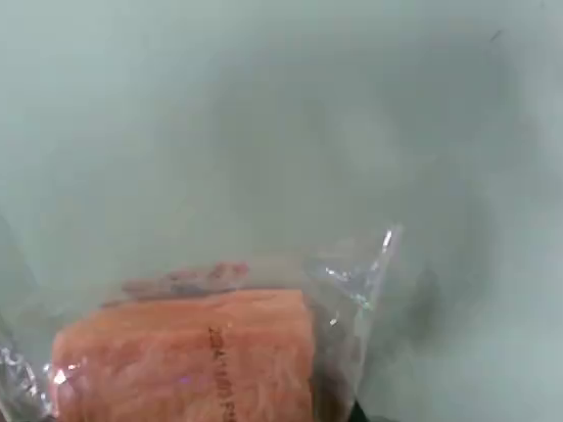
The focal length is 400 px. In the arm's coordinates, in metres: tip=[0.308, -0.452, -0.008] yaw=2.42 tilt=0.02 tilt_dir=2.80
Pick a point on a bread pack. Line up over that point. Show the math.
Bread pack: at (190, 383)
Going straight down, the gripper lands at: (216, 379)
Offset right in the image: about -0.004 m
Offset up in the image: about 0.022 m
Image right, in the arm's axes = (cos(yaw), sin(yaw)) = (cos(2.42), sin(2.42)) = (-0.751, 0.661)
Image up, in the arm's axes = (-sin(yaw), cos(yaw)) = (-0.661, -0.751)
Move = offset right * image right + offset up * image up = -0.004 * (-0.751, 0.661) + 0.022 * (-0.661, -0.751) = (-0.012, -0.019) m
Goal = tip + move = (0.308, -0.452) + (-0.012, -0.019) = (0.296, -0.471) m
Distance to move = sqrt((-0.012)^2 + (-0.019)^2) = 0.022 m
Lined up before moving (within 0.02 m)? 0.022 >= 0.02, so no
